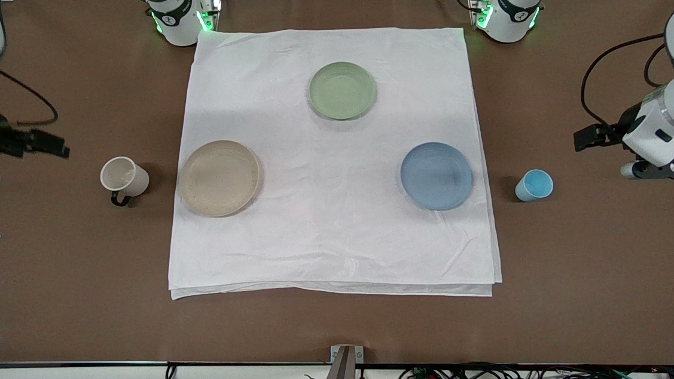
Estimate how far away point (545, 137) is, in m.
1.159
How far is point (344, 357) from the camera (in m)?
0.969
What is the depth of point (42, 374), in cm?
96.6
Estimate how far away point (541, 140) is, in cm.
115.6
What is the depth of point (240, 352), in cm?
97.1
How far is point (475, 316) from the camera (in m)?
0.989
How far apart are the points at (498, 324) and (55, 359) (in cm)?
109.6
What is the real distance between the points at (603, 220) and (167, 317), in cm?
117.7
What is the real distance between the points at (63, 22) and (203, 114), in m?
0.639
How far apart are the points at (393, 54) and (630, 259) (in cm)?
87.2
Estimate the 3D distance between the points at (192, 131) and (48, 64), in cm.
56.4
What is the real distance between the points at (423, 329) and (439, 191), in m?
0.359
